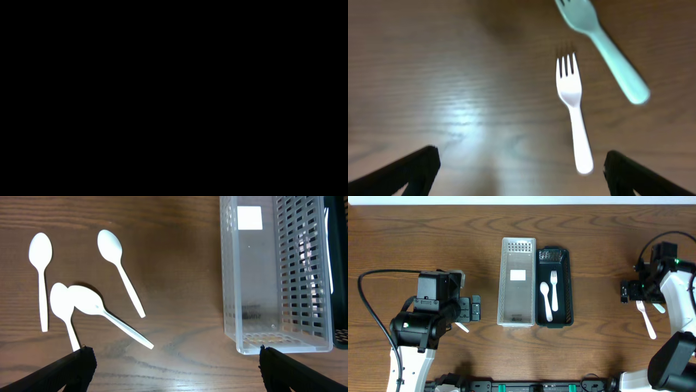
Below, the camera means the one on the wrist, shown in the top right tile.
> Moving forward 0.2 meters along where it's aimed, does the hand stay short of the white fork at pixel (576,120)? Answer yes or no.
No
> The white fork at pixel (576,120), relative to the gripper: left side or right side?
The lateral correction needed for the white fork at pixel (576,120) is to the right.
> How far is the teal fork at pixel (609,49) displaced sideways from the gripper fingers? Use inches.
The lateral offset of the teal fork at pixel (609,49) from the gripper fingertips is 3.4 inches to the right.
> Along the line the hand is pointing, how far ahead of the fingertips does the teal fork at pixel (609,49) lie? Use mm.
The remaining forward travel before the fingers are even with the teal fork at pixel (609,49) is 104 millimeters.
